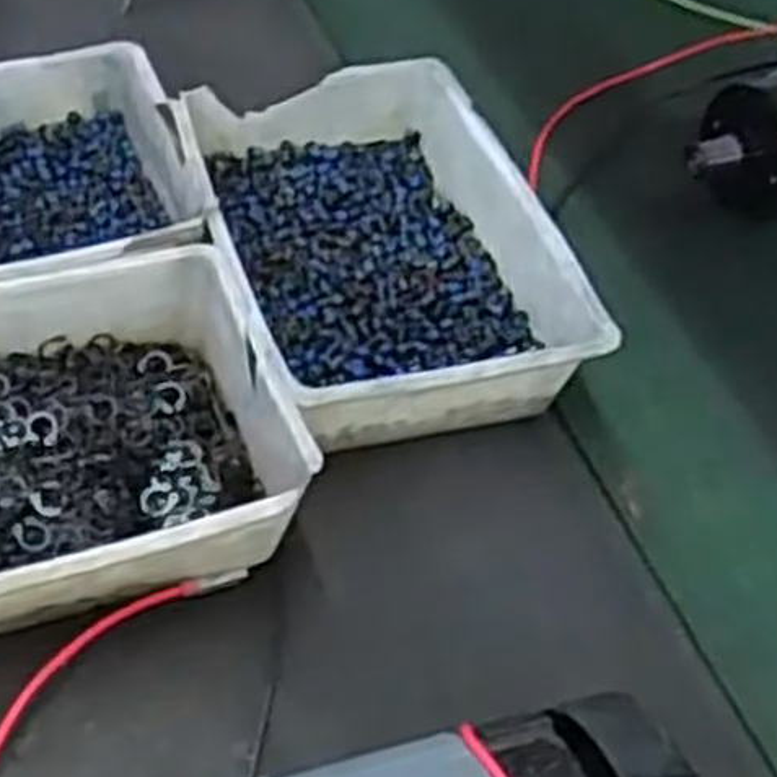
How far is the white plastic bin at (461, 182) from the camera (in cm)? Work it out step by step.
Edges: (182, 95), (620, 344)
Real size ≈ 22.5 cm
Size in pixels = √((620 - 182)² + (344 - 95)²) = 504 px
Focal length ≈ 1290 px
Depth = focal length × real size / size in pixels = 1290 × 22.5 / 504 = 57.6 cm
